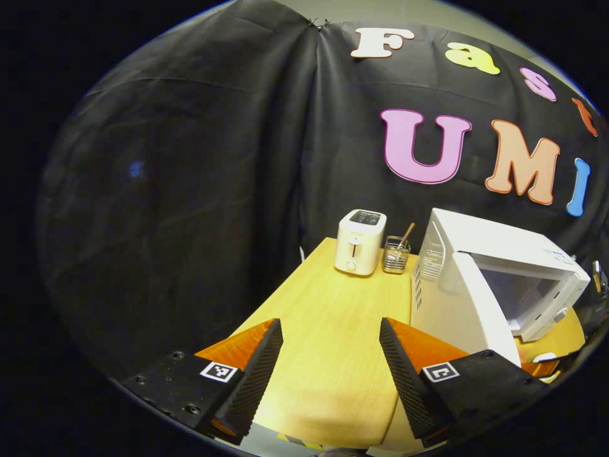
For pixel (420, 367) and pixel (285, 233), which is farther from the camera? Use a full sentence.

Of pixel (420, 367) and pixel (285, 233), the camera is farther from pixel (285, 233).

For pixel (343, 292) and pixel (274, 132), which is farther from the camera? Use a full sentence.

Of pixel (343, 292) and pixel (274, 132), the camera is farther from pixel (274, 132).

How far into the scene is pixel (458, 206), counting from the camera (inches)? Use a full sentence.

The distance from the camera to pixel (458, 206) is 21.9 inches.

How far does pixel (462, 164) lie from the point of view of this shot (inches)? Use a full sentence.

Looking through the camera, pixel (462, 164) is about 19.5 inches away.

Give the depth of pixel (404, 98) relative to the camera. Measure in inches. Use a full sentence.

Pixel (404, 98) appears at a camera distance of 20.5 inches.

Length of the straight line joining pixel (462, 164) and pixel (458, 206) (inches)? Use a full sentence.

Between pixel (462, 164) and pixel (458, 206), the distance is 6.9 inches.

